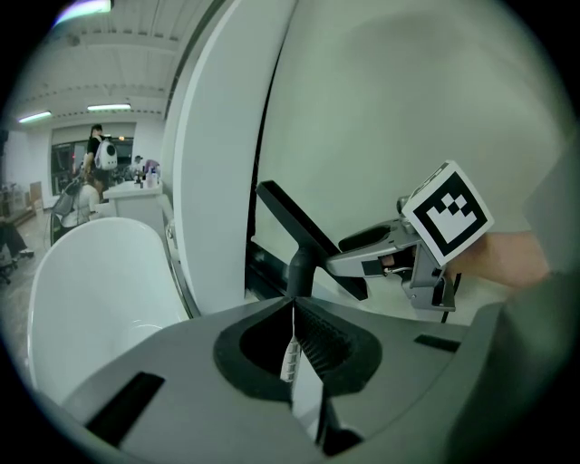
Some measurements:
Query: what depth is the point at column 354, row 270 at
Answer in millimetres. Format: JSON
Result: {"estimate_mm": 156}
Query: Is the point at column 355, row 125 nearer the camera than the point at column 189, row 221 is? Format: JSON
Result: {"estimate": true}
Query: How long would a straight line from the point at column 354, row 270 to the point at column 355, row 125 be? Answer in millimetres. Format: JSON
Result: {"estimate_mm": 247}
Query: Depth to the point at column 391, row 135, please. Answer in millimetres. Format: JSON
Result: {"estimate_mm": 165}
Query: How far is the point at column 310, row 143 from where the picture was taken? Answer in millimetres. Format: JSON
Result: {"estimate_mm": 265}
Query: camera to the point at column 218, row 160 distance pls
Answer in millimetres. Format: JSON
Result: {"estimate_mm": 306}
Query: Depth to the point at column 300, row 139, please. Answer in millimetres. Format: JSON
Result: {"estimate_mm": 278}
